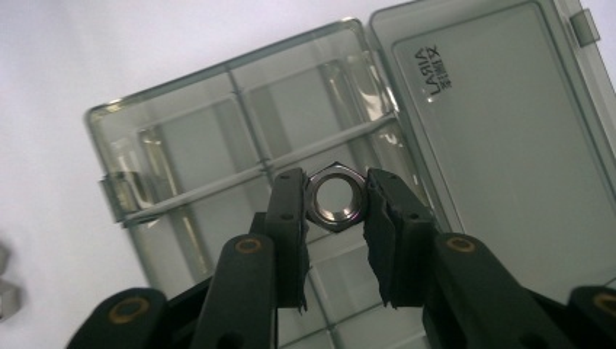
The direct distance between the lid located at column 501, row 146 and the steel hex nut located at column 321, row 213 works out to 5.7in.
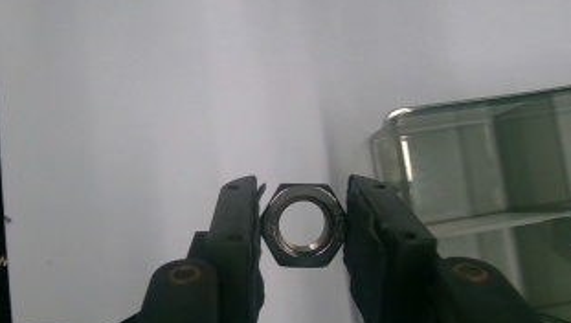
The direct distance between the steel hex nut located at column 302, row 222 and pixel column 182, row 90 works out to 3.3in.
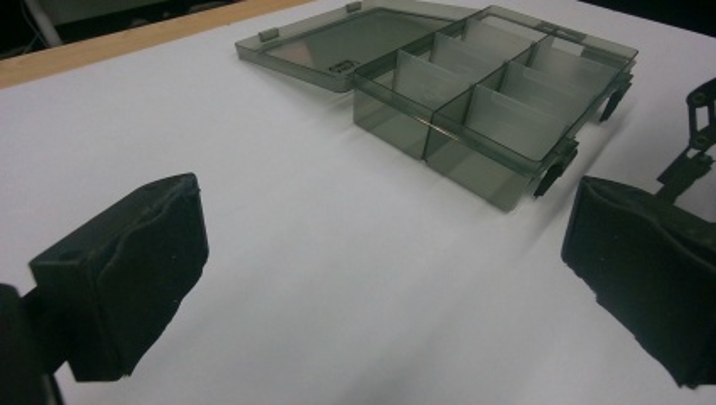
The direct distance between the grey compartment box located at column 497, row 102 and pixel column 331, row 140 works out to 4.3in.
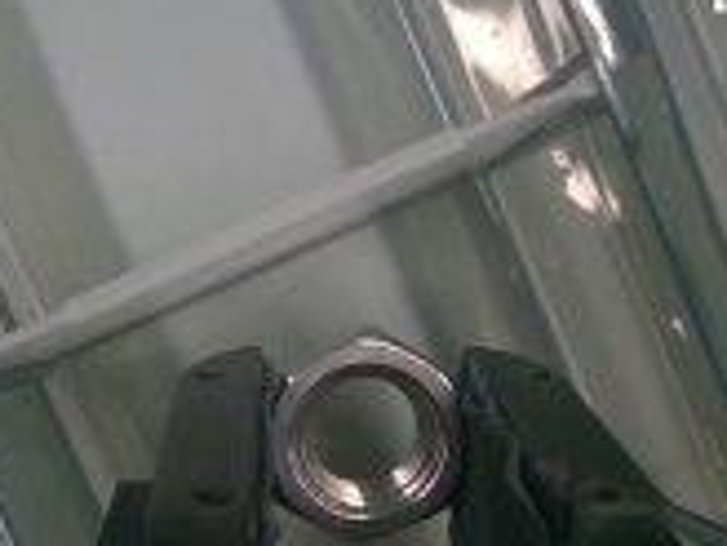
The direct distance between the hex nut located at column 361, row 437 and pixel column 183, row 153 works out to 1.7in.
